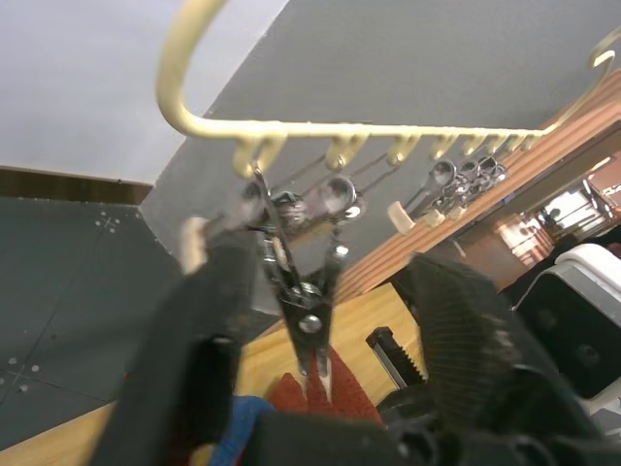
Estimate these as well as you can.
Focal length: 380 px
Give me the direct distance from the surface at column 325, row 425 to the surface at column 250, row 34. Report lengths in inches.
38.9 in.
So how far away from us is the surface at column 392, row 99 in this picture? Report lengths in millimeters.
769 mm.
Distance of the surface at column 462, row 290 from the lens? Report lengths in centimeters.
7.9 cm.
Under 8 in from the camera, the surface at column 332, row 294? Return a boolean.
True
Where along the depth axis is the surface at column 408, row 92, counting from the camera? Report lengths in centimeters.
75.3 cm.
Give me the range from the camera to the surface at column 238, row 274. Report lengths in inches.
3.1 in.
